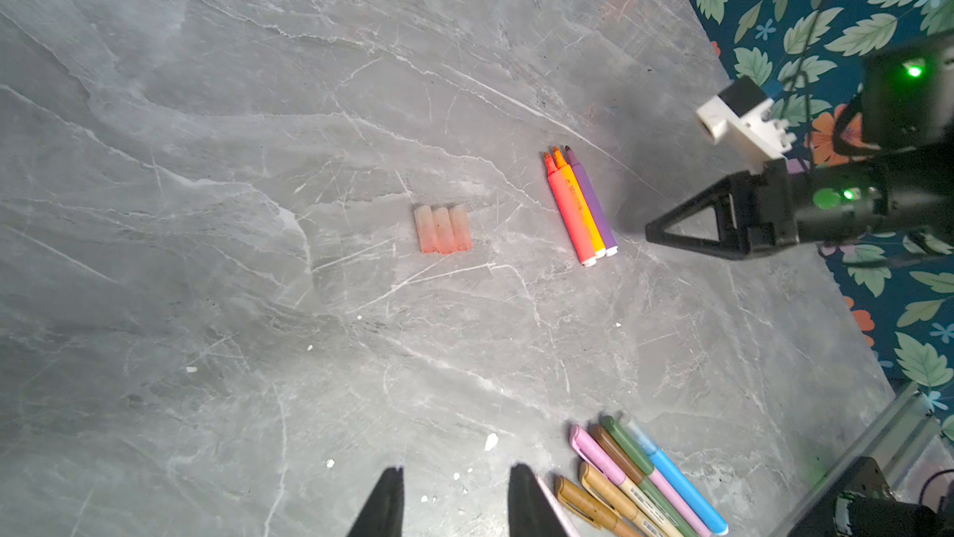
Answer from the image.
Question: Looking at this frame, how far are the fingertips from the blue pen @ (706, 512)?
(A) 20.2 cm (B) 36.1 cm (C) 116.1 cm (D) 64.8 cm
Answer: B

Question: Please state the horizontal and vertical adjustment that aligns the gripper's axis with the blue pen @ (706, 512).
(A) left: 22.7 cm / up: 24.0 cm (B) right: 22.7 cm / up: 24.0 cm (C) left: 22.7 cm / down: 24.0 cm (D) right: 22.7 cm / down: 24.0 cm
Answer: D

